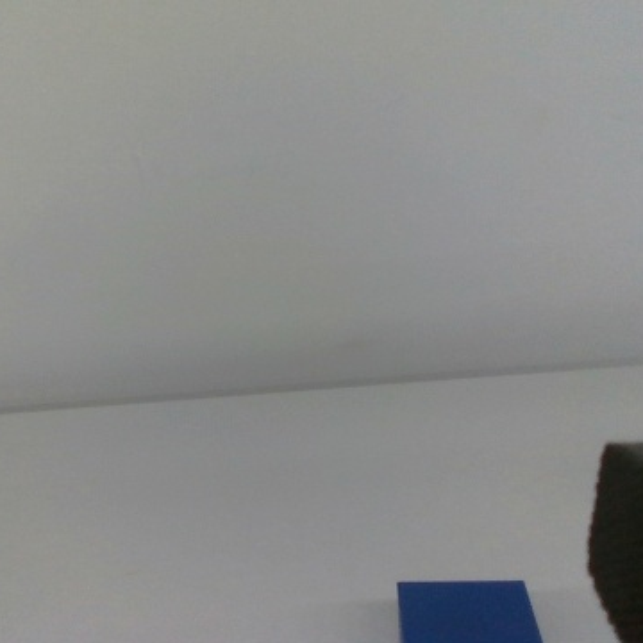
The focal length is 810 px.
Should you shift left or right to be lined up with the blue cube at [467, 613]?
right
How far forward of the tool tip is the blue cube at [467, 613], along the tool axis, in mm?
154
